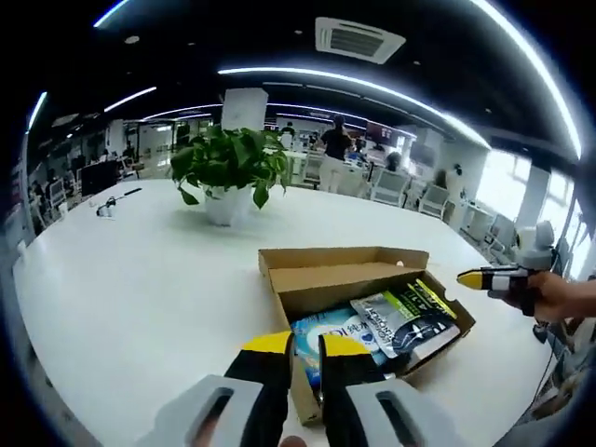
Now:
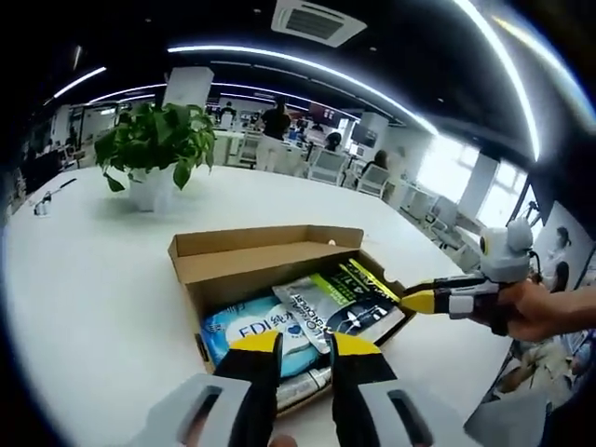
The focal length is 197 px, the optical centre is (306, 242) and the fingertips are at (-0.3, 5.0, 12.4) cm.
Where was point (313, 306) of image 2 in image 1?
[384, 319]
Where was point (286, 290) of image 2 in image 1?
[361, 303]
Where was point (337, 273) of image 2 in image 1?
[405, 291]
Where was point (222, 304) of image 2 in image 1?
[304, 312]
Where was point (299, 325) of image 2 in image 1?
[372, 334]
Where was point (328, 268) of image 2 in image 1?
[397, 287]
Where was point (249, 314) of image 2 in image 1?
[328, 322]
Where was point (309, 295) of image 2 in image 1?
[381, 309]
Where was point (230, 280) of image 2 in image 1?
[316, 292]
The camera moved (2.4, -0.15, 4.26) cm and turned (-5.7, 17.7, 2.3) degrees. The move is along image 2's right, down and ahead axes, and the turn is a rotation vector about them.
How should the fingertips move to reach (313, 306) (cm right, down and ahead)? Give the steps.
Match in image 1: (384, 319)
Lens distortion: too large to triangulate
Depth by eye ≈ 24.3 cm
Right of the camera ≈ 0.9 cm
Down from the camera ≈ 8.3 cm
From the fingertips = (right, down, depth) − fingertips = (0.9, 8.3, 24.3) − (-0.3, 5.0, 12.4) = (1.2, 3.3, 11.9) cm
Between the fingers? no
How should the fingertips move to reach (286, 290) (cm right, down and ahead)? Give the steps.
Match in image 1: (361, 303)
Lens distortion: too large to triangulate
Depth by eye ≈ 26.2 cm
Right of the camera ≈ -2.8 cm
Down from the camera ≈ 6.5 cm
From the fingertips = (right, down, depth) − fingertips = (-2.8, 6.5, 26.2) − (-0.3, 5.0, 12.4) = (-2.5, 1.5, 13.8) cm
Between the fingers? no
